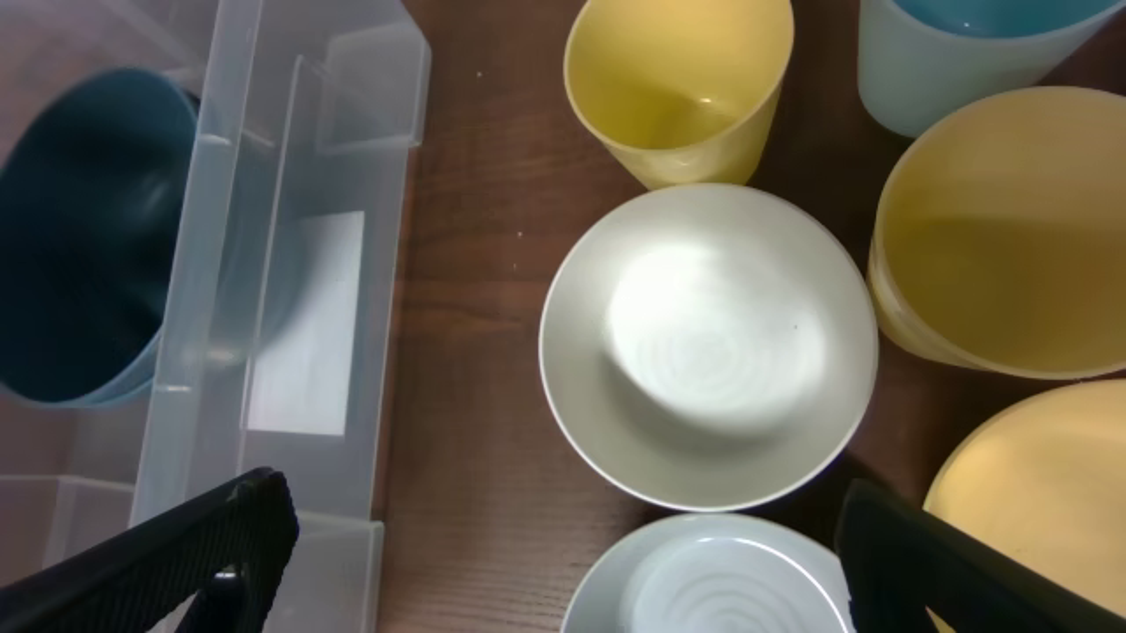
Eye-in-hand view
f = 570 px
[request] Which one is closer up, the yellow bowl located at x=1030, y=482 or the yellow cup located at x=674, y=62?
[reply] yellow bowl
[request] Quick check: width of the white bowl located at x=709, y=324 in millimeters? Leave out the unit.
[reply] 118
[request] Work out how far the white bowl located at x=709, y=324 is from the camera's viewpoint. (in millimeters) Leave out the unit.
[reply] 248
